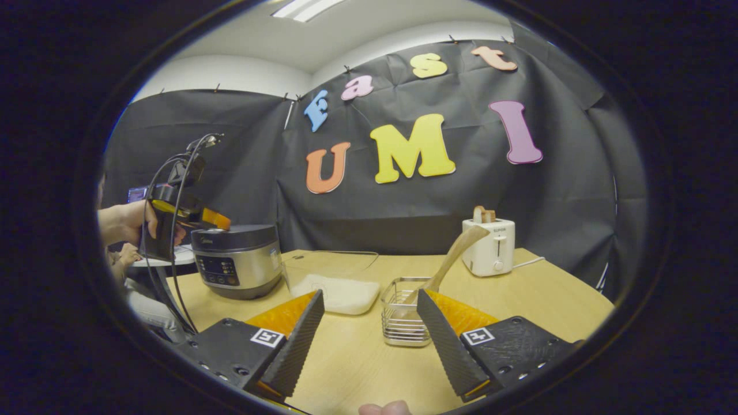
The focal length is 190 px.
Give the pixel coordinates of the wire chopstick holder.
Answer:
(403,315)

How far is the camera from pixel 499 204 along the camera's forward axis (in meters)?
0.577

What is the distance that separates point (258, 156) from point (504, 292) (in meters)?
1.517

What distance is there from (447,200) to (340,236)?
0.554m

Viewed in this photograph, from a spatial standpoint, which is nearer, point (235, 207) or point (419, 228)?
point (419, 228)

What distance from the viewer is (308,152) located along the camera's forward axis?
1.108m

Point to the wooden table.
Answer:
[547,293]

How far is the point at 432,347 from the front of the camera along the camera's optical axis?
0.211m

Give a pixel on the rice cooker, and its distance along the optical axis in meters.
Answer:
[237, 263], 0.358 meters

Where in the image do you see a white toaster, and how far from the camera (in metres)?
[490, 245], 0.425 metres

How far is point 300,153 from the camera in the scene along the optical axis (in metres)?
1.150

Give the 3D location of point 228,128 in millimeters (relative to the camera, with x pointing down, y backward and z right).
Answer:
(-769, -897, -975)

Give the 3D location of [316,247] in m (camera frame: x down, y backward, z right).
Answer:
(0.151, -1.058, -0.282)

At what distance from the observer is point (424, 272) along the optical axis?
1.834 feet

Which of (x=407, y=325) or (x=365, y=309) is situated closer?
(x=407, y=325)

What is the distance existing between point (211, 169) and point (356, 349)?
1.418m

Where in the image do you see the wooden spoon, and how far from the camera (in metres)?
(452, 256), 0.244 metres

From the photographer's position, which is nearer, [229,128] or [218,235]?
[218,235]

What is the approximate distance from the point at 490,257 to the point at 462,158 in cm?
43.1

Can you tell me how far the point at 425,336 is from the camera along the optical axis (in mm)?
220

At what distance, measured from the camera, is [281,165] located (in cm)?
118.7

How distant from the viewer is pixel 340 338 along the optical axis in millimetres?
262
